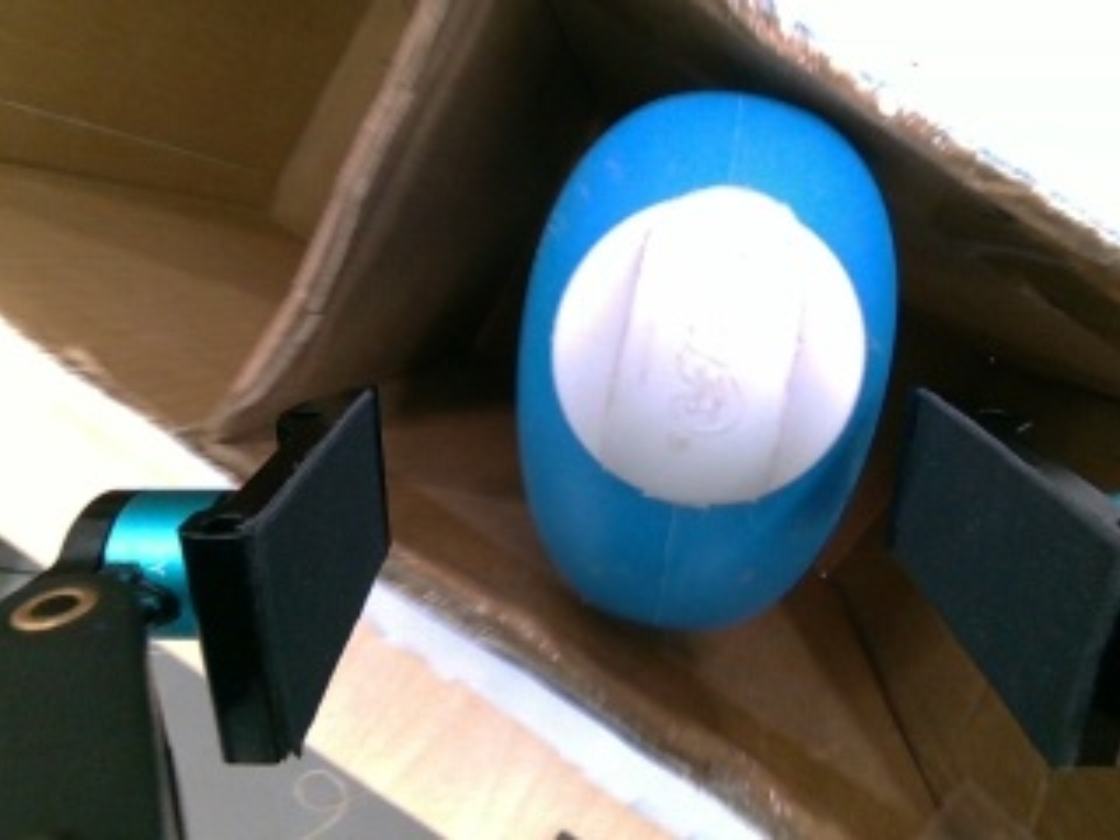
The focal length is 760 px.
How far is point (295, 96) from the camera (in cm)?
23.5
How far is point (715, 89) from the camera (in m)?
0.136
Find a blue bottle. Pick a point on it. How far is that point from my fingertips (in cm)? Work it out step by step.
Where the fingertips would meet: at (643, 463), depth ≈ 11.2 cm
Blue bottle: at (705, 351), depth ≈ 8.7 cm
Forward = object depth - fingertip depth = 8.7 - 11.2 = -2.5 cm
Right of the fingertips ≈ 0.5 cm
Down from the fingertips ≈ -1.4 cm
Total distance = √(forward² + right² + down²) = √((-2.5)² + 0.5² + (-1.4)²) = 2.9 cm
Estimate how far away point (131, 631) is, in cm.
6.0
